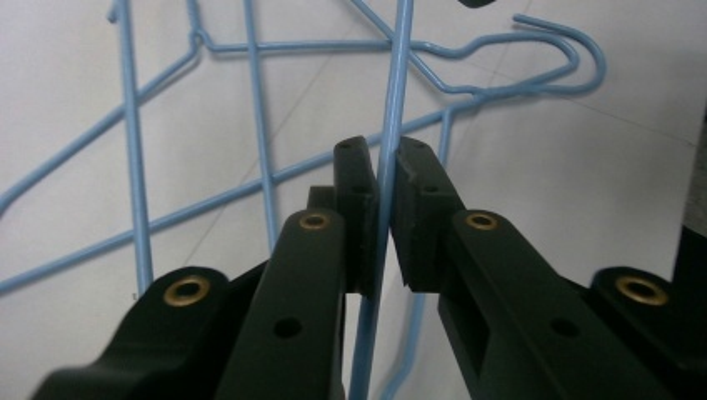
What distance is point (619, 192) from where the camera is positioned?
17.4cm

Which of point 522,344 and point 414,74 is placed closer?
point 522,344

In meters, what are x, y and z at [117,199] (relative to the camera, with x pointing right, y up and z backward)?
(-0.121, 0.000, -0.185)

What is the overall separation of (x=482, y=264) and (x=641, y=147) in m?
0.177

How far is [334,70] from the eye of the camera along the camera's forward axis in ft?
0.693

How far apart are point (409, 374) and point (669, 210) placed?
145 mm

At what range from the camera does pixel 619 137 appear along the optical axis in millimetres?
186

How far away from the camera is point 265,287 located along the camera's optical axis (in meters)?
0.060

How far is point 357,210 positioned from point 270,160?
116 millimetres

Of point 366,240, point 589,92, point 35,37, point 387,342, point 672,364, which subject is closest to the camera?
point 672,364

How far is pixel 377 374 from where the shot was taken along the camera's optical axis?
0.148m

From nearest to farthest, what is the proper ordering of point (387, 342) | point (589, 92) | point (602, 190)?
point (387, 342), point (602, 190), point (589, 92)

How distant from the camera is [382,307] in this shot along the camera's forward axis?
0.519 feet

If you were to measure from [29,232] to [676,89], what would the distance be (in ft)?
1.142

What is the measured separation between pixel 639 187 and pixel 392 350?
144 millimetres

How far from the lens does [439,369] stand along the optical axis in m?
0.148

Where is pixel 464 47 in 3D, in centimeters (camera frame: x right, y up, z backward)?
(6.6, 8.9, -21.0)

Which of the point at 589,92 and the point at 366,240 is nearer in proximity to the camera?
the point at 366,240

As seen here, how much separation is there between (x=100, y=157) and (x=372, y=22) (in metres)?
0.177

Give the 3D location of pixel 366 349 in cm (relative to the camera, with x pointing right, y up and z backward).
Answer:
(0.4, -3.9, -9.3)

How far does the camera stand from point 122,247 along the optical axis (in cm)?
17.4

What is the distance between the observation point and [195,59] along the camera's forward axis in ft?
0.719
